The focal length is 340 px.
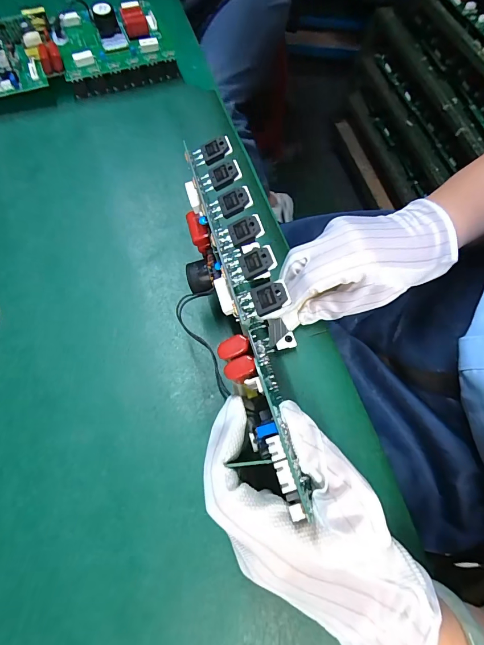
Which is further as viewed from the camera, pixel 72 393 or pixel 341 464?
pixel 72 393

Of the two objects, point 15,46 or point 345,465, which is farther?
point 15,46

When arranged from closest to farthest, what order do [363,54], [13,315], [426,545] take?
1. [13,315]
2. [426,545]
3. [363,54]

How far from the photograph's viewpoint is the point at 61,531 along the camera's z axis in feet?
0.848

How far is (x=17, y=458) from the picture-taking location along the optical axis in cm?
27.2

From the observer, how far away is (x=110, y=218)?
34.5 cm

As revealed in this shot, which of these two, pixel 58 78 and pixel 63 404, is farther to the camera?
pixel 58 78

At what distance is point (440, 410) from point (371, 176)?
1033mm

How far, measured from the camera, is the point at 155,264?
33.0cm

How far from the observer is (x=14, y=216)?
338 millimetres

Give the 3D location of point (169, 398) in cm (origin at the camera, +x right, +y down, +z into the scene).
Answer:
(-6.0, 6.2, 29.3)

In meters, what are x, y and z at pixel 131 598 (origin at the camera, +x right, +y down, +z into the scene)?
(-0.074, 0.183, 0.245)

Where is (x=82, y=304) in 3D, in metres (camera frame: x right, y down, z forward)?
(-0.145, -0.018, 0.312)

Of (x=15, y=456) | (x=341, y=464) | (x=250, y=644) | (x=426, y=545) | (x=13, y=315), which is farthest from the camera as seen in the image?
(x=426, y=545)

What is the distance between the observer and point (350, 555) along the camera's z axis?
176 millimetres

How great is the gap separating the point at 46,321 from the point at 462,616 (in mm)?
353

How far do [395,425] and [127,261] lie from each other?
32.0 centimetres

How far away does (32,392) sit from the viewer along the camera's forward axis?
0.940 feet

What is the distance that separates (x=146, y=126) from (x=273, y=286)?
0.323 m

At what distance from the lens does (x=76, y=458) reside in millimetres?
274

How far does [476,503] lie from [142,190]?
1.472 feet

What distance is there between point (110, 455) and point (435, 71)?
3.652 ft

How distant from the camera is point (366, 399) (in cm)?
37.3
